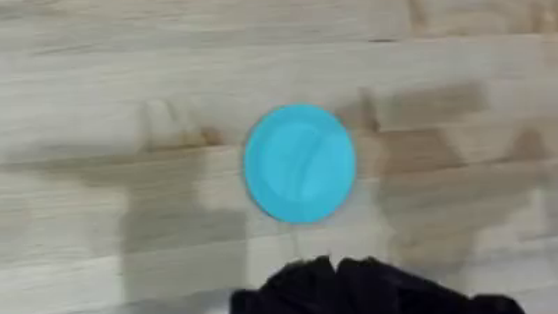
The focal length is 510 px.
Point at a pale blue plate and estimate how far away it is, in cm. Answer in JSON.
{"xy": [299, 150], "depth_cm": 49.8}
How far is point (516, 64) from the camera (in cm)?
55.2
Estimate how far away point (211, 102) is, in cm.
48.0
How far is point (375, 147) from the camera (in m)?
0.521
